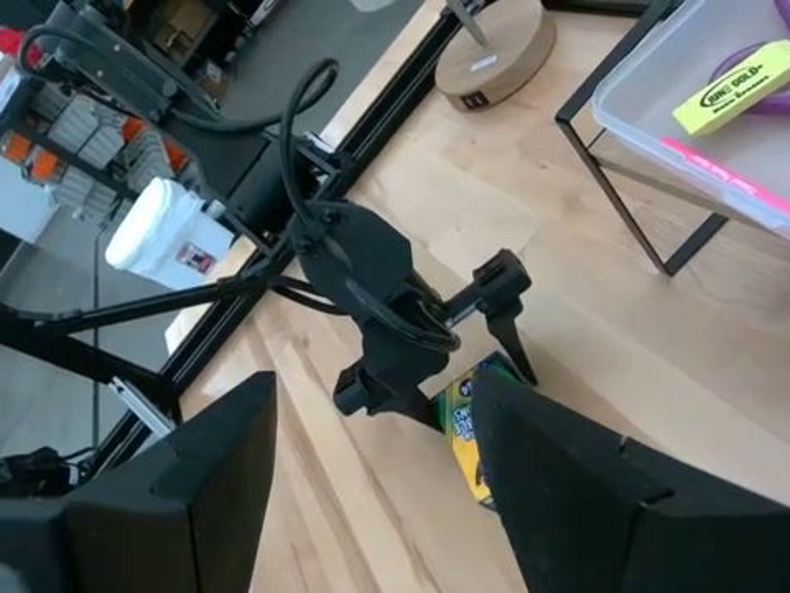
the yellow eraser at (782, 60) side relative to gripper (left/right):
right
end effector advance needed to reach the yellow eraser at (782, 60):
154 mm
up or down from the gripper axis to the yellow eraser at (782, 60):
up
